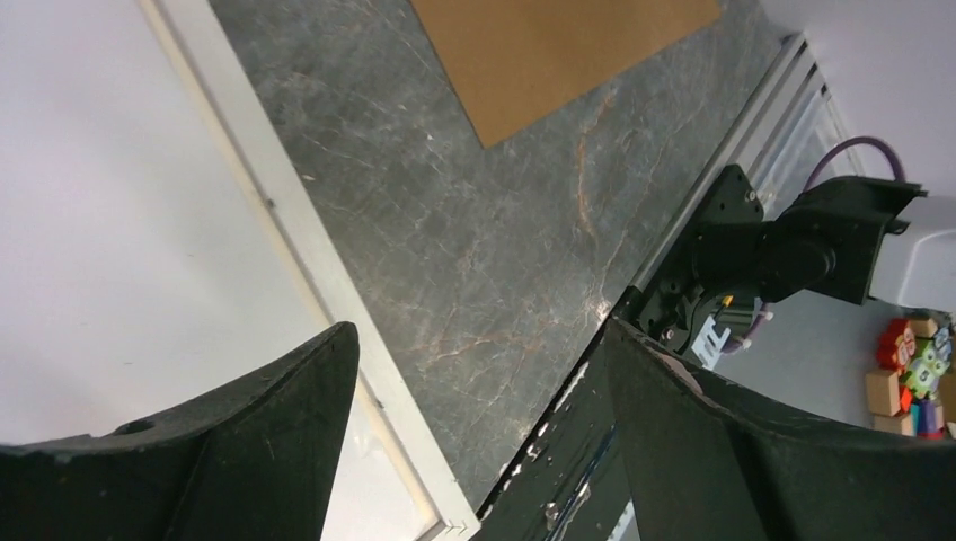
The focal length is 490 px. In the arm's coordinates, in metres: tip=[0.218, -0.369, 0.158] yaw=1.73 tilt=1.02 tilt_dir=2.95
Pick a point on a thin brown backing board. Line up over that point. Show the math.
Thin brown backing board: at (529, 51)
Going straight down, the gripper lands at: (353, 315)
Error right in the picture ≈ 0.121 m
Error up in the picture ≈ 0.183 m
Picture right, in the arm's axes = (cos(yaw), sin(yaw)) = (cos(1.73), sin(1.73)) = (-0.159, 0.987)
Picture up, in the arm's axes = (-sin(yaw), cos(yaw)) = (-0.987, -0.159)
Move = error right * picture right + error up * picture up = 0.121 * (-0.159, 0.987) + 0.183 * (-0.987, -0.159) = (-0.200, 0.090) m
Goal = tip + move = (0.218, -0.369) + (-0.200, 0.090) = (0.018, -0.279) m
Distance to move = sqrt((-0.200)^2 + 0.090^2) = 0.219 m
Already lined up (within 0.02 m)? 0.219 >= 0.02, so no
